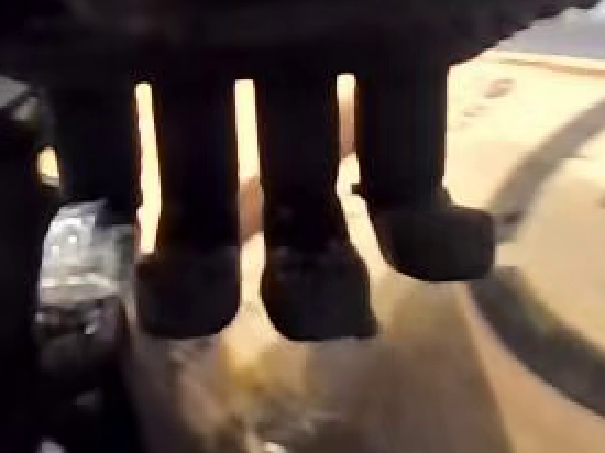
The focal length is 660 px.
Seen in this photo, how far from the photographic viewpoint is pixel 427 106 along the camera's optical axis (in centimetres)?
10.1

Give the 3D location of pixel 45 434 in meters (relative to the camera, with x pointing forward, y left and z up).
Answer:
(0.088, 0.035, -0.029)

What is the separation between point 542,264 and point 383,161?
0.049m

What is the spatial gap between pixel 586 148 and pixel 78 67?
0.128m

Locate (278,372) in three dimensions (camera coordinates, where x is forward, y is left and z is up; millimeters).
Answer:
(134, 5, -30)

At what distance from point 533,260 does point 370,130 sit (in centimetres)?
5.4

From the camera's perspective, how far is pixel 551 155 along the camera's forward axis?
162 millimetres

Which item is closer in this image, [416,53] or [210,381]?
[416,53]

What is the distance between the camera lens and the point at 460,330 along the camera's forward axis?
133 millimetres

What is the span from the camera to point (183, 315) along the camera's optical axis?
0.098 metres

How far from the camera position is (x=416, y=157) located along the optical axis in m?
0.106

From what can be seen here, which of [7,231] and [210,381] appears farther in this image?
[210,381]

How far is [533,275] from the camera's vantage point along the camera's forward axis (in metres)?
0.137

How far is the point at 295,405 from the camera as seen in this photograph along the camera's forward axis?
0.438 ft

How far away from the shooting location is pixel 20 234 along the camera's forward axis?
67 mm

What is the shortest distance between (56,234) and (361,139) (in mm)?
50

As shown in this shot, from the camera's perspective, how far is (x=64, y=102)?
92mm

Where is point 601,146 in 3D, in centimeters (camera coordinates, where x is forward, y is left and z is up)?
(15.8, -6.4, 1.7)

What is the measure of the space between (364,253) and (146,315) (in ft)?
0.163

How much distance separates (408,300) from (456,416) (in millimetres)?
28
